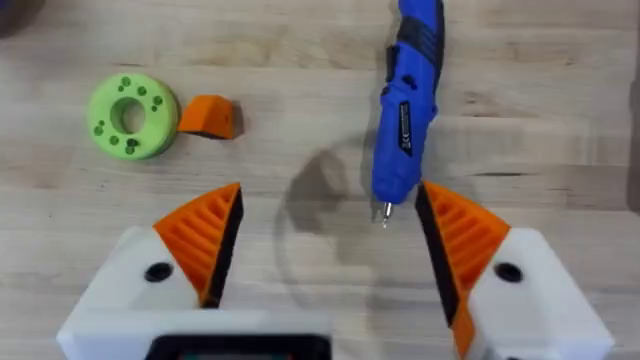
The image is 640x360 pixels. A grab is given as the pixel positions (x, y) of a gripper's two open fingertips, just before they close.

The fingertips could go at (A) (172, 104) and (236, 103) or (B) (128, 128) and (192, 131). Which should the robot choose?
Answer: A

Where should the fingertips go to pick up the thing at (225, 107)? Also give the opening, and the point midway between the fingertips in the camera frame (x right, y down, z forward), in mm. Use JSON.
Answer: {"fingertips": [[165, 109], [242, 129]], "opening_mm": 72, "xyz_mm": [-109, -50, 330]}

